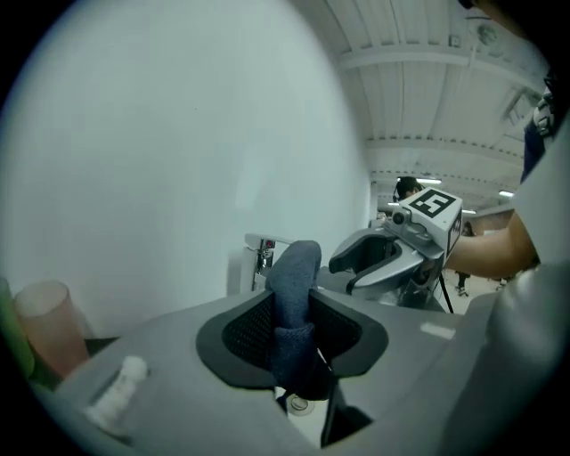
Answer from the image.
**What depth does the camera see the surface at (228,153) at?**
roughly 0.223 meters

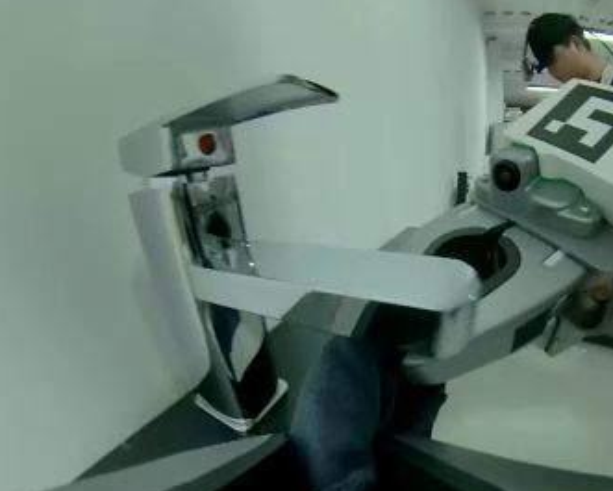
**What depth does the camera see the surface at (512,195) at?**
roughly 0.138 meters

